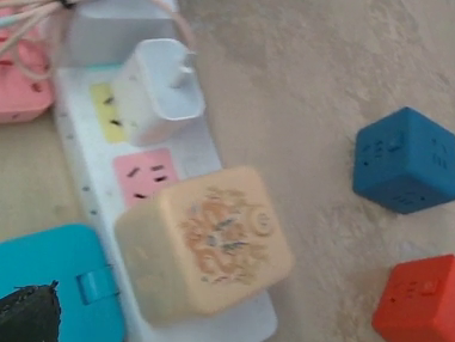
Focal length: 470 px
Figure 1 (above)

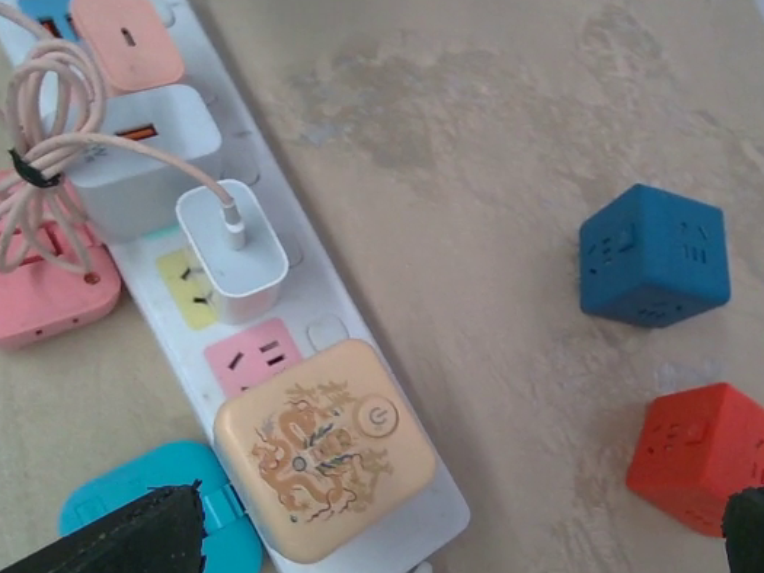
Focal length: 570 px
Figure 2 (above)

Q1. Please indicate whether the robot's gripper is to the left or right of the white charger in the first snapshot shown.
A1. right

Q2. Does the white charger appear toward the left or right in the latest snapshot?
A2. left

